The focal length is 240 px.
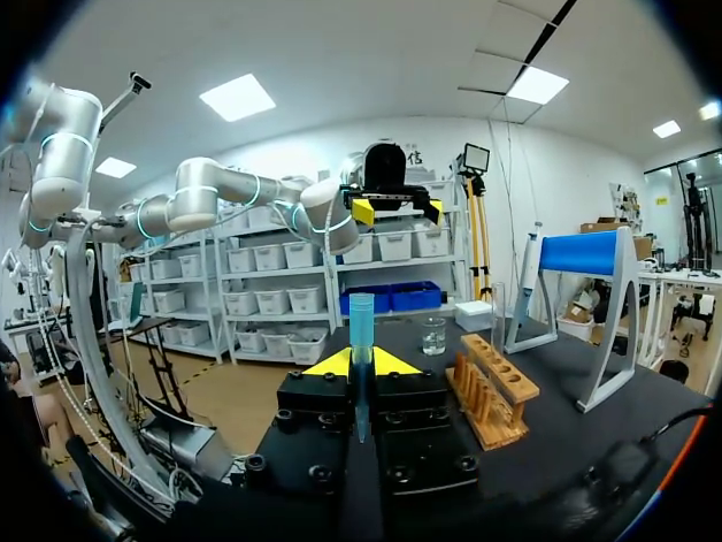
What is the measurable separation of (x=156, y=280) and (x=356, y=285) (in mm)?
2549

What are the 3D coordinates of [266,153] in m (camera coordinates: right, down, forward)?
(-1.184, -1.443, 2.593)

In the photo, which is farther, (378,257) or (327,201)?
(378,257)

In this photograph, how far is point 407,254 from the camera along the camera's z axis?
6.361 ft

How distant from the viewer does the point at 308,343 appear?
77.45 inches

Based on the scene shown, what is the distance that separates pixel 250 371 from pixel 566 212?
4.239 meters

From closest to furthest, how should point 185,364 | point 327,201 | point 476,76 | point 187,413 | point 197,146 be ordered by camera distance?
point 327,201
point 187,413
point 476,76
point 185,364
point 197,146

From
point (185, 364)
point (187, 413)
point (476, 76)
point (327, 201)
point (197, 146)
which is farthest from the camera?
point (197, 146)

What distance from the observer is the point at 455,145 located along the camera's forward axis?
7.891 feet

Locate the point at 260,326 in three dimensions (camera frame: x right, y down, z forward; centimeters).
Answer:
(-109.0, 60.4, 242.9)

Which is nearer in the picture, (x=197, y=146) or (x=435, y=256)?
(x=435, y=256)

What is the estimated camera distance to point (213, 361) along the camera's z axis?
7.261 feet

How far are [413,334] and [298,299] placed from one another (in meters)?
1.565

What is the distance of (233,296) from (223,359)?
0.842 meters

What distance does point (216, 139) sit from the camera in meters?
2.336

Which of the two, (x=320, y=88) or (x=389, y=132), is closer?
(x=320, y=88)

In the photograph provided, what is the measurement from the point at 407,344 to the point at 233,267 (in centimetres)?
210.6

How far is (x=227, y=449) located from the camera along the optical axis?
779 millimetres

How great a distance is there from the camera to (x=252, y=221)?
211.1cm

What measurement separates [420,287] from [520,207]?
1606 millimetres

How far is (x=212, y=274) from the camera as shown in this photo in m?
2.309

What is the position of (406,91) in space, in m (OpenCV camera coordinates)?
(0.458, -1.813, 1.936)

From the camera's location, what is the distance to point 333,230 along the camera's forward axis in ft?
1.754
